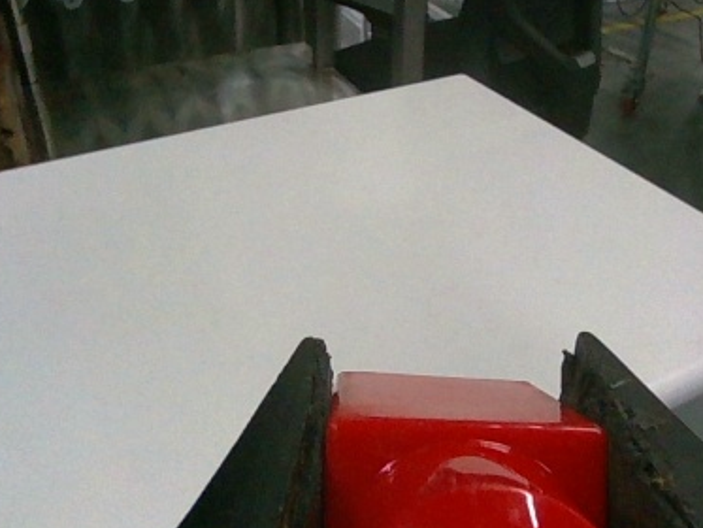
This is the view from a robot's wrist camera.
Q1. is the surface at (31,462) more distant from the lens than the red block @ (470,498)
(Y/N)
A1. Y

Q2. What's the distance to the surface at (187,385) from the camera position? Answer in m. Number only.
A2. 0.482

Q3. Measure how far the surface at (490,31) and the red block @ (470,498) are from each other. Answer in m. Number only.
A3. 1.421

Q4. Between the surface at (490,31) and the surface at (521,476), what's closest to the camera?
A4. surface at (521,476)

Q5. Range to the surface at (408,295)? Answer in m. Number only.
A5. 0.558

